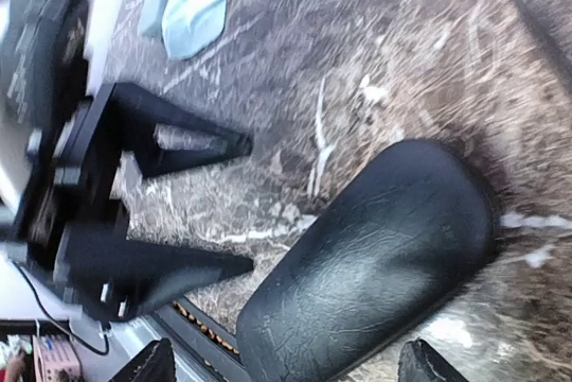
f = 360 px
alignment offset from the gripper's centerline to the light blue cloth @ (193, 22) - 9.7 centimeters left and 8.2 centimeters up
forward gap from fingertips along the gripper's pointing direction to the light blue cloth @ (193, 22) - 31.5 centimeters
